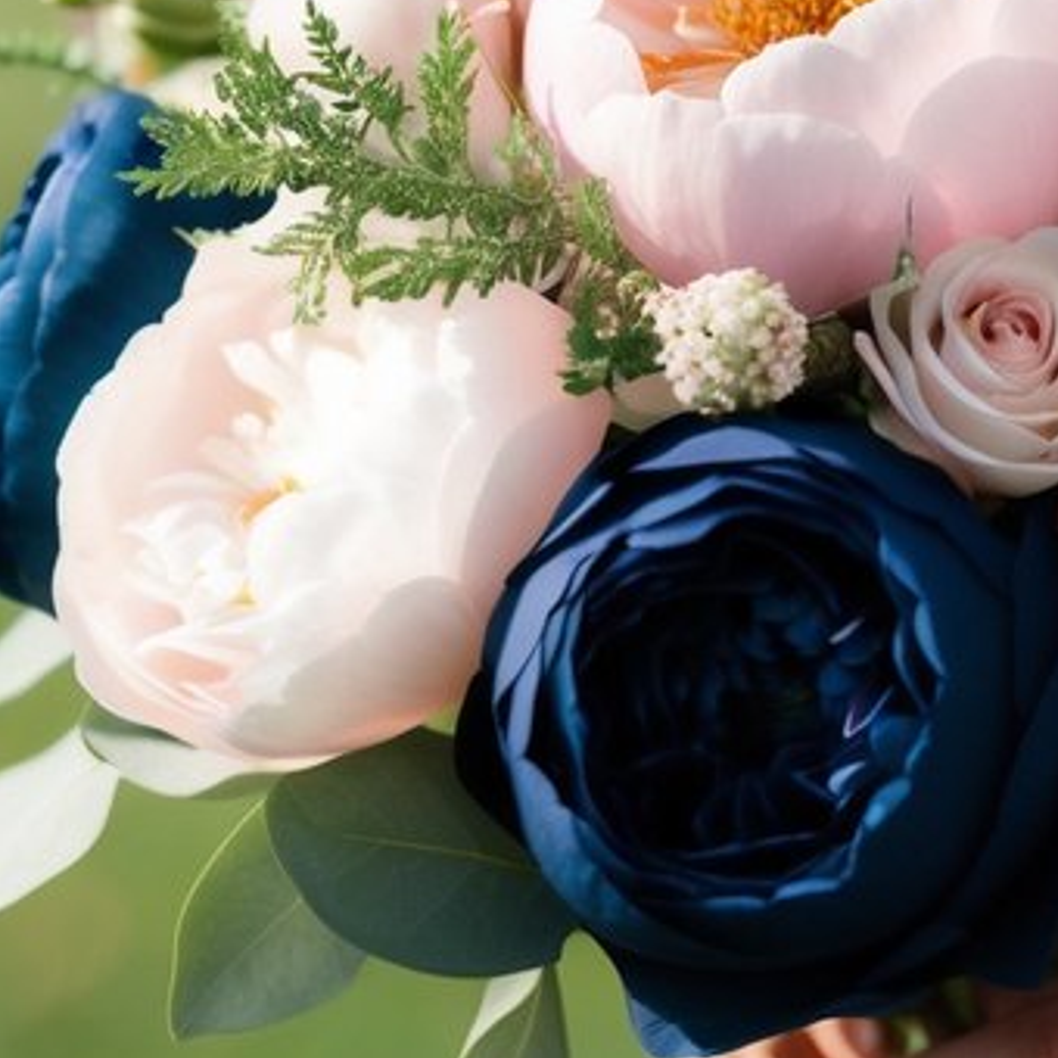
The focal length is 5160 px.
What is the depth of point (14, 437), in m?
0.842
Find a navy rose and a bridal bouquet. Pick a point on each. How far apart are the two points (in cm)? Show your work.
Navy rose: at (795, 723), depth ≈ 76.7 cm
Bridal bouquet: at (1009, 356), depth ≈ 77.0 cm
Gap across the image ≈ 6.3 cm
Depth gap = 77.0 − 76.7 = 0.3 cm
Total distance = √(gap across the image² + depth gap²) = √(6.3² + 0.3²) = 6.3 cm
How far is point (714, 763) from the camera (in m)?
0.766
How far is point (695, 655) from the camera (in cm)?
76.5
